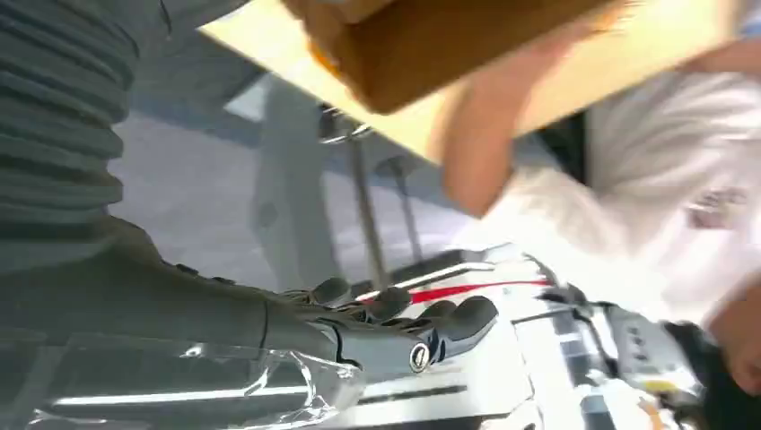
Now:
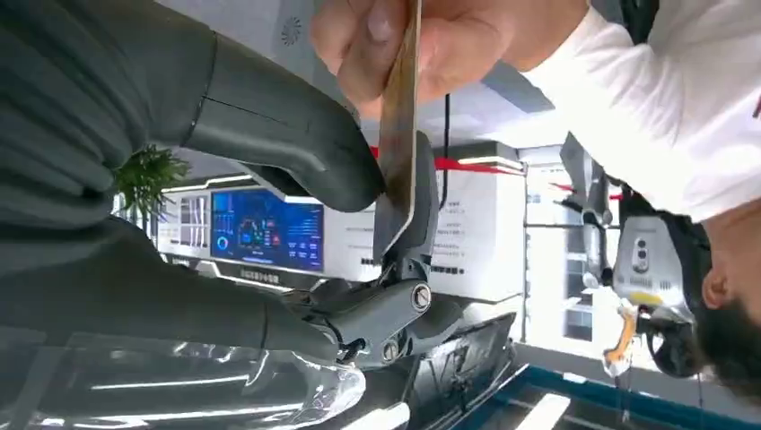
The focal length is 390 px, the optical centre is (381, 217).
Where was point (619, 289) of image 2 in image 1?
[631, 380]
